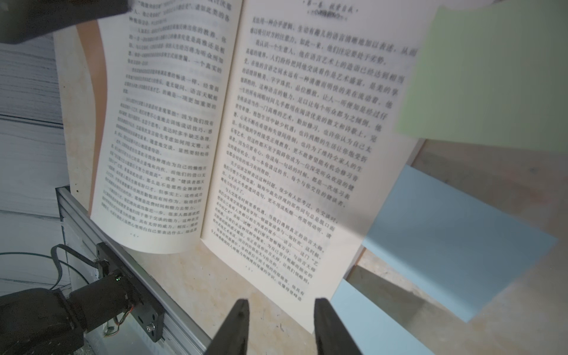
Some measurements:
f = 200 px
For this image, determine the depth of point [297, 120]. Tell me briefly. The camera is 133 millimetres from point [297, 120].
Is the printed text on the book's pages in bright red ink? No, the text is dark, not bright red.
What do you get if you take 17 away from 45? Taking 17 away from 45 leaves 28.
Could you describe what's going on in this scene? An open book printed with Chinese characters lies on a light surface, with plain green and blue paper pieces beside it. Dark gripper parts poke in at the edges, and a black cable and a metal rail show at the lower left.
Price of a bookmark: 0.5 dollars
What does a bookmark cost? 0.5 dollars
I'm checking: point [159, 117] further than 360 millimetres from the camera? no
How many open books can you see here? There is one open book.
